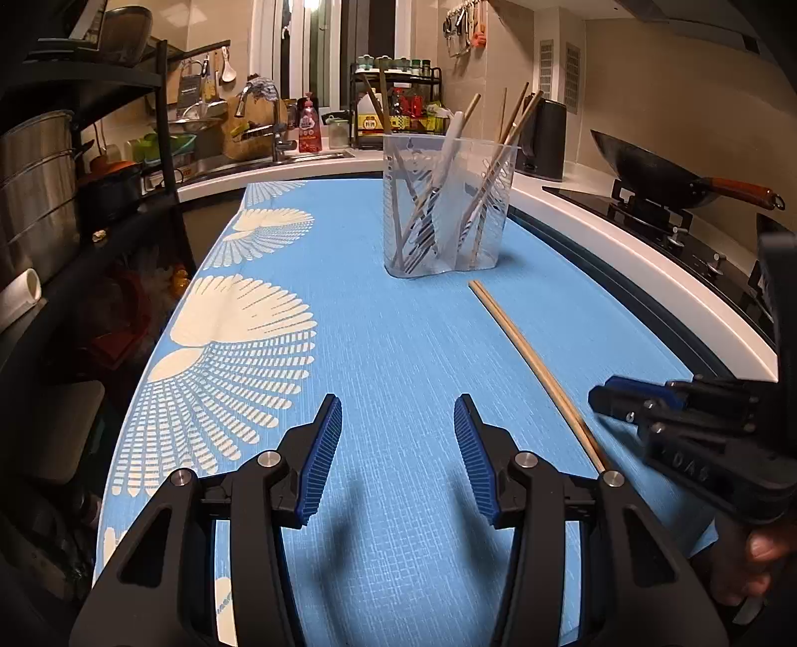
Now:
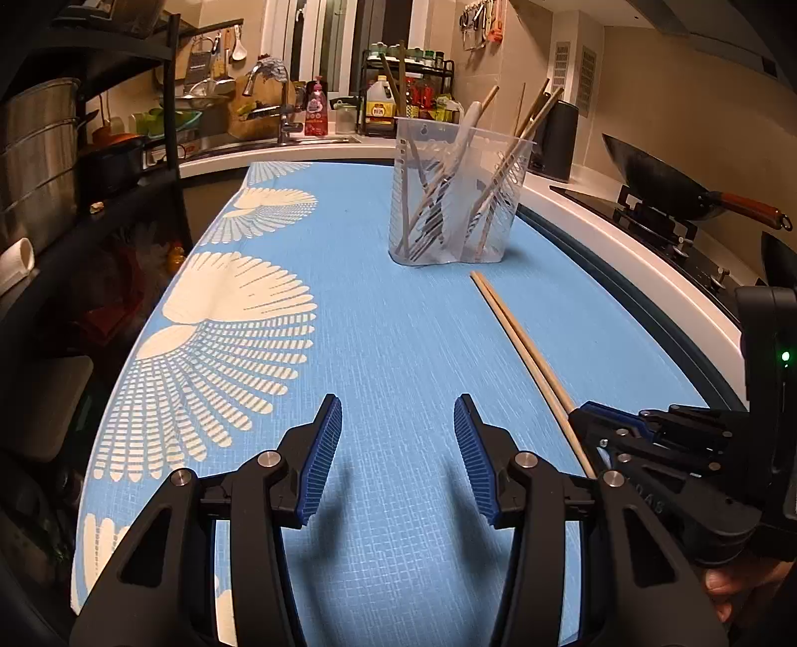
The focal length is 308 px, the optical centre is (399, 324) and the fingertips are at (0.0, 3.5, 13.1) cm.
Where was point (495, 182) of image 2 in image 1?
[483, 191]
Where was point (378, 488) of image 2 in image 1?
[378, 492]
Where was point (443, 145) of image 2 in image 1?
[433, 154]
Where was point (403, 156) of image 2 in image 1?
[391, 171]
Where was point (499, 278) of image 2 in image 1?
[494, 284]
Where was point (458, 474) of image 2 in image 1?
[457, 475]
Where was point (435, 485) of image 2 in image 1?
[432, 487]
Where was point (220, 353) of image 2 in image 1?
[227, 372]
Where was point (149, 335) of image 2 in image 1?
[159, 359]
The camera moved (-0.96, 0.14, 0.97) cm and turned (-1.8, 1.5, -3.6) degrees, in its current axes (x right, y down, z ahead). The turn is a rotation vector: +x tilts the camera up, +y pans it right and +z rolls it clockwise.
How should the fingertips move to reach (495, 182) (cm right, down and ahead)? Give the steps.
Same point in image 1: (483, 191)
Lens distortion: too large to triangulate
Depth ≈ 29.2 cm
Right of the camera ≈ 10.2 cm
Down from the camera ≈ -15.1 cm
Offset = (right, down, depth) - fingertips = (10.2, -15.1, 29.2) - (0.0, 3.5, 13.1) = (10.2, -18.6, 16.1) cm
Between the fingers? no
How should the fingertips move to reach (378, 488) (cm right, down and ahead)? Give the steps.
Same point in image 1: (378, 492)
Lens distortion: large, but it mostly cancels out here
With the camera's turn undone = (378, 492) rotated by (1.8, -1.5, 3.6) degrees = (360, 478)
Shift in x = 360 - 378 = -18 px
Pixels from centre = 360 - 399 = -39 px
Depth = (focal length · move right - pixels from centre · move ahead) / shift = (308 · (-0.96) - (-39) · 0.97) / (-18) = (-295.68 - (-37.83)) / (-18) = -257.85 / (-18) = 14.3 cm
Right of the camera ≈ -1.1 cm
Down from the camera ≈ 8.5 cm
Offset = (right, down, depth) - fingertips = (-1.1, 8.5, 14.3) - (0.0, 3.5, 13.1) = (-1.1, 5.0, 1.2) cm
Between the fingers? no
